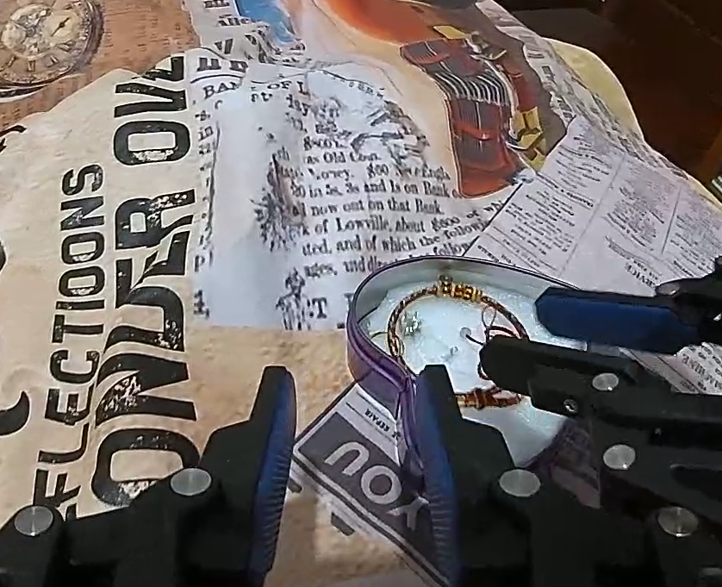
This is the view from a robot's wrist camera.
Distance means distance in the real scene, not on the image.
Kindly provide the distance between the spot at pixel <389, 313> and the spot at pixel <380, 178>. 8.8 cm
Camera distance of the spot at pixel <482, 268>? 22.2 cm
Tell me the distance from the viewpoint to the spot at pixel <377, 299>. 21.2 cm
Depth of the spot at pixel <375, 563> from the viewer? 16.6 cm
